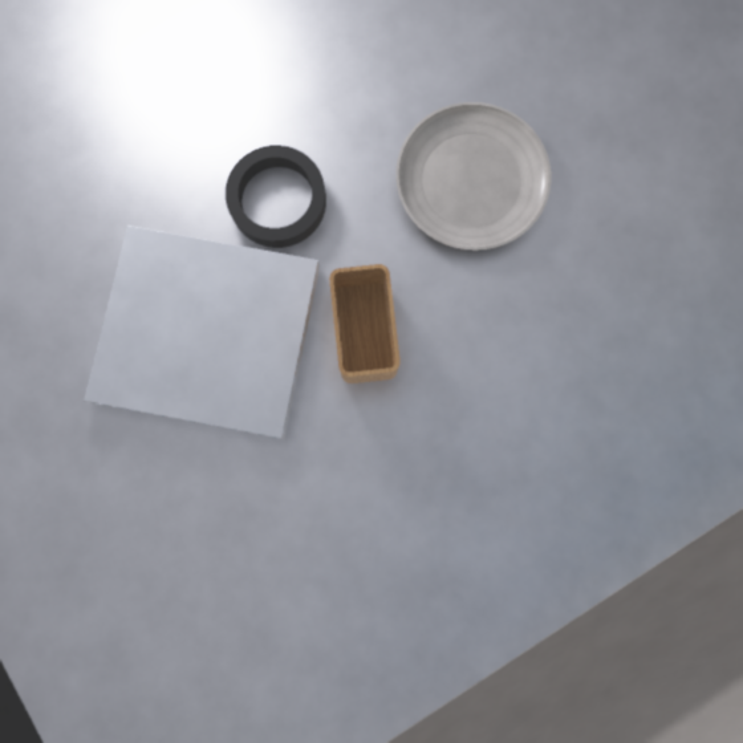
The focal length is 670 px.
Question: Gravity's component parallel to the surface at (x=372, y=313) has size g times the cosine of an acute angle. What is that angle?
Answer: 90°

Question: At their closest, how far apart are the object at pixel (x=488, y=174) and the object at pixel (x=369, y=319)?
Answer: 6.4 centimeters

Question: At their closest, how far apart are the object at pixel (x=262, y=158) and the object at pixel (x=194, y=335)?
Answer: 1.0 centimeters

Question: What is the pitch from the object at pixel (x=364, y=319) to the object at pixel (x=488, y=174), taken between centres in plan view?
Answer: 19.9 centimeters

